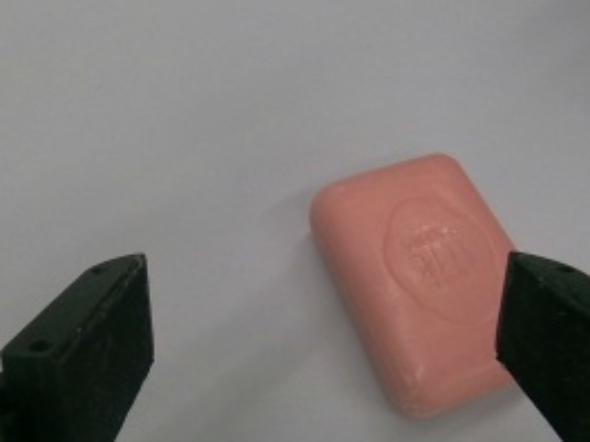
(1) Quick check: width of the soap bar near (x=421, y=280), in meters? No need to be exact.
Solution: approximately 0.05 meters
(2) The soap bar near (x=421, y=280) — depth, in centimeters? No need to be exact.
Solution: approximately 14 centimeters
